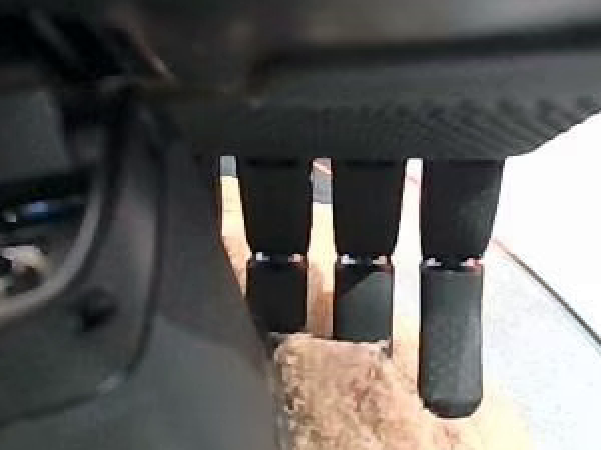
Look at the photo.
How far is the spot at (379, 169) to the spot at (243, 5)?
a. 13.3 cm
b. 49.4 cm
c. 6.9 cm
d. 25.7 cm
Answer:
c
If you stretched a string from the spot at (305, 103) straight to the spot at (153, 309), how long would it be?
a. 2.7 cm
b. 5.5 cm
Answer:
a
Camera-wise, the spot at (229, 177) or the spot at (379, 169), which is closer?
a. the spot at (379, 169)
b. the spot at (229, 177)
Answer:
a
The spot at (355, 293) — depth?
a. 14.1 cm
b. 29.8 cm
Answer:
a
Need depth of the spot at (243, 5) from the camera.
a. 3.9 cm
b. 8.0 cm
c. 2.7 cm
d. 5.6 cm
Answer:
d
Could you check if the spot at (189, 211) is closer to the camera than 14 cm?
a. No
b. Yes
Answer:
b
